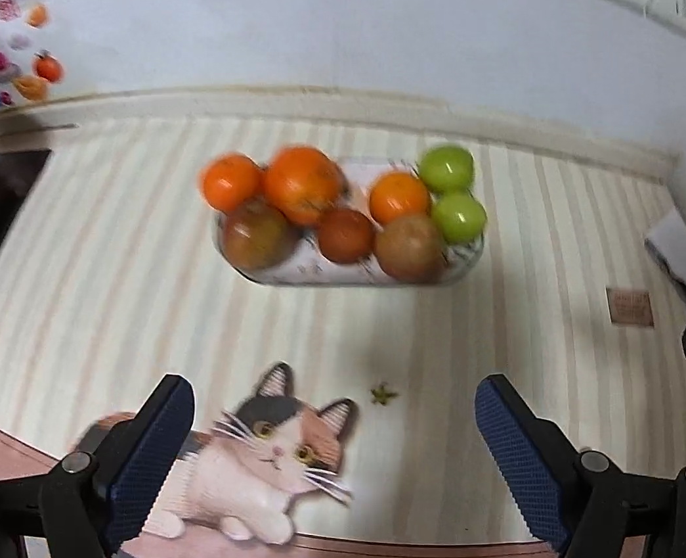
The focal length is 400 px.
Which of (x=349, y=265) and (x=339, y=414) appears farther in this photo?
(x=349, y=265)

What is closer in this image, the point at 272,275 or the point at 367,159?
the point at 272,275

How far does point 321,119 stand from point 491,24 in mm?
255

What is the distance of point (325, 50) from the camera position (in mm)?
429

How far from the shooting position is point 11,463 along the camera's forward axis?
0.940 ft

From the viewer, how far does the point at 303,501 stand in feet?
0.997

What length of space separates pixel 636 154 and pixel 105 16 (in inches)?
30.41

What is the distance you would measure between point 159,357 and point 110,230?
7.17 inches

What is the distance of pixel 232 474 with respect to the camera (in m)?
0.312

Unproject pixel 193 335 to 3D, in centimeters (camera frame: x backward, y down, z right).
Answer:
(-37.1, 5.6, -14.5)

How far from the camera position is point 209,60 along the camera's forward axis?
445 millimetres

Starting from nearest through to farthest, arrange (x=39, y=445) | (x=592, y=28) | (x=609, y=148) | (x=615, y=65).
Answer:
1. (x=39, y=445)
2. (x=592, y=28)
3. (x=615, y=65)
4. (x=609, y=148)

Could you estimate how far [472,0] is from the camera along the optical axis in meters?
0.343

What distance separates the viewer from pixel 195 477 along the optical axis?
30.8 cm

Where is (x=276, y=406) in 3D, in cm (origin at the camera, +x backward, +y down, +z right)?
(-34.3, 11.3, -5.8)

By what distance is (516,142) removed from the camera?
1.643ft

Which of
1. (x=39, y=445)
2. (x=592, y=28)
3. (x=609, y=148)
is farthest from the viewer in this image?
(x=609, y=148)

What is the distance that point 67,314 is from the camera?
0.373 m

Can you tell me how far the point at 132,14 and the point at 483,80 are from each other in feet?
1.480

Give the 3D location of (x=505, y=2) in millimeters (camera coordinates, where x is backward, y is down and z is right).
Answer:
(-336, -297, 180)

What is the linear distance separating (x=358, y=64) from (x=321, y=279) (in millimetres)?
269

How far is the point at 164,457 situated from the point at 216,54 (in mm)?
494
